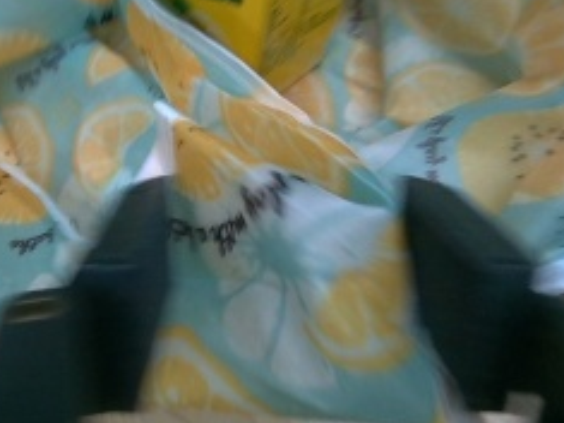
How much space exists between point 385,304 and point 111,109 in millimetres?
105

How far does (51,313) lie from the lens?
0.06 m

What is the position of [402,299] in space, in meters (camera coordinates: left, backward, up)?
(-0.020, -0.093, -0.015)

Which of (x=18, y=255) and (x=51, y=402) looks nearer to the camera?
(x=51, y=402)

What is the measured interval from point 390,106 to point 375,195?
0.10m

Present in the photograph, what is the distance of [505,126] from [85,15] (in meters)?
0.14

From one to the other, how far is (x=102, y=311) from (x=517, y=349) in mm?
57

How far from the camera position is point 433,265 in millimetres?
84

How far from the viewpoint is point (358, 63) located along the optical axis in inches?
8.10

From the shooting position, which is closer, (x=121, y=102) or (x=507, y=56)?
(x=121, y=102)

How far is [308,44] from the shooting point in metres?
0.18

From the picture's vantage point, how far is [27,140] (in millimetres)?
164

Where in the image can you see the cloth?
(279, 292)

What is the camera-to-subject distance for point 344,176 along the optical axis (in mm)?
99

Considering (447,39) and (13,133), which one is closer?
(13,133)

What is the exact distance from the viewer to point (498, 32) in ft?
0.59

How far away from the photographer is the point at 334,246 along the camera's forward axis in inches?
3.65

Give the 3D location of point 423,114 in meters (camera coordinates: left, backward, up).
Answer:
(-0.050, -0.188, 0.035)
